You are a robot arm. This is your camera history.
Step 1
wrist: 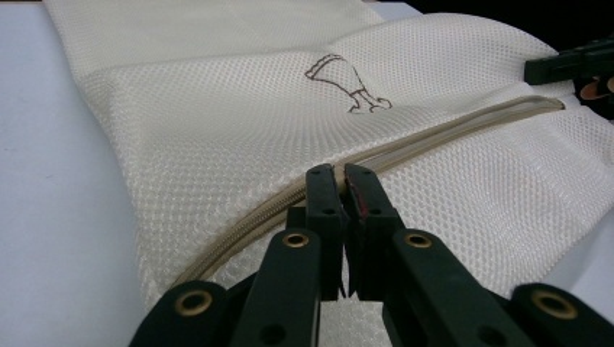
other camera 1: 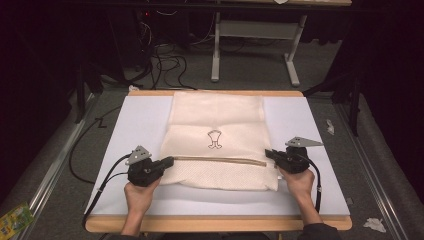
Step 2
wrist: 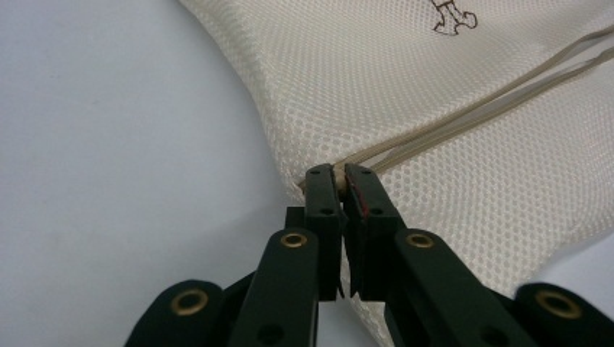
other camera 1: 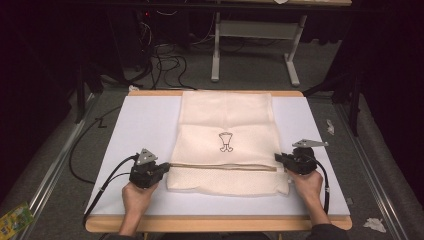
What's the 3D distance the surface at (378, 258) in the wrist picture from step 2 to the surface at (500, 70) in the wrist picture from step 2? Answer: 7.7 in
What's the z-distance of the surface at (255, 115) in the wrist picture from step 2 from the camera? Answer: 7.2 in
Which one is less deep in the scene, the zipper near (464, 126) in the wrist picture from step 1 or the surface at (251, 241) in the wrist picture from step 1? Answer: the surface at (251, 241) in the wrist picture from step 1
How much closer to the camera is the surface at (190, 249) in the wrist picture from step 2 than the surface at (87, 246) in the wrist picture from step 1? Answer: 1.0 in
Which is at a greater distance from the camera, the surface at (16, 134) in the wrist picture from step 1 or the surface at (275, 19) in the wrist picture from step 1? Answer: the surface at (275, 19) in the wrist picture from step 1
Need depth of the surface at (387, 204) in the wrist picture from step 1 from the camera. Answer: 3.3 in
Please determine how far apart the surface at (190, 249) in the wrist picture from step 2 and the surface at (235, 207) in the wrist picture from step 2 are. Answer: 1.1 in
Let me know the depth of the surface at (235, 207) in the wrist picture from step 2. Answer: 6.0 in
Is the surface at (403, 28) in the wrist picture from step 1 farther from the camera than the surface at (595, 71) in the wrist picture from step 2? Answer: yes
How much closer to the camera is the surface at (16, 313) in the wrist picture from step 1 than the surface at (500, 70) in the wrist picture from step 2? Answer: 2.8 in
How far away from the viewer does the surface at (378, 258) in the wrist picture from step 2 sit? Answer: 3.1 in
